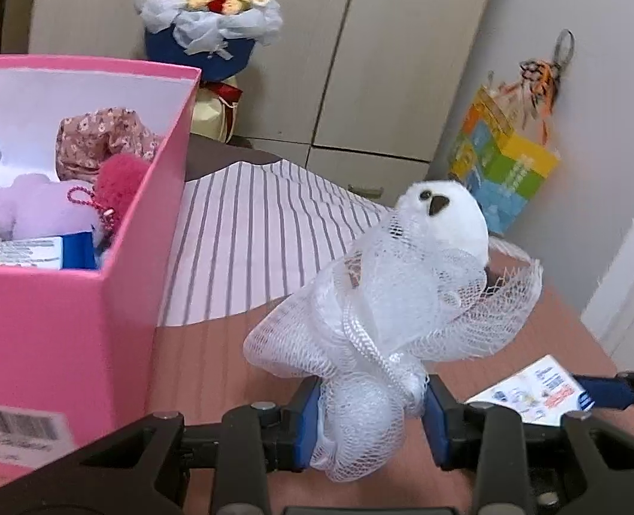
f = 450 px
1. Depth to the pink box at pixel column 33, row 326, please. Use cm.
Its depth is about 9.6 centimeters.
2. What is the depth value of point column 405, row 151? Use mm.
It's roughly 1122 millimeters from the lens.
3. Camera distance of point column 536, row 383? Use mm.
Roughly 208 millimeters.
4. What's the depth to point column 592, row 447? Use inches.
About 2.8 inches.
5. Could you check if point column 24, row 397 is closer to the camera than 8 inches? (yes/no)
yes
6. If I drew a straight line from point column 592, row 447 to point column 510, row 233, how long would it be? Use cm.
My estimate is 83.5 centimeters.
